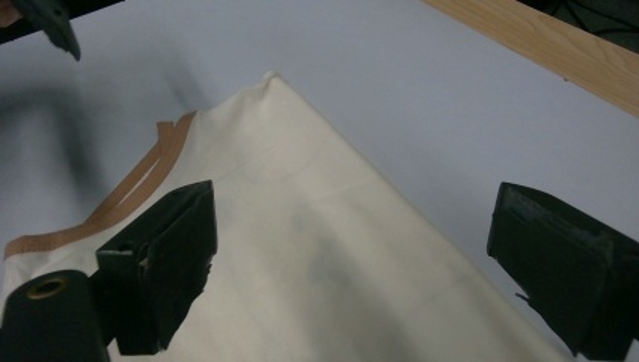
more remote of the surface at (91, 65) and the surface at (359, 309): The surface at (91, 65)
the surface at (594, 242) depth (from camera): 0.062 metres
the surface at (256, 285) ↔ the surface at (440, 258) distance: 0.101 metres
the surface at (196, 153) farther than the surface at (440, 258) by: 0.061 metres
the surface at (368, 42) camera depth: 0.290 metres
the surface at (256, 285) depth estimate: 0.178 metres
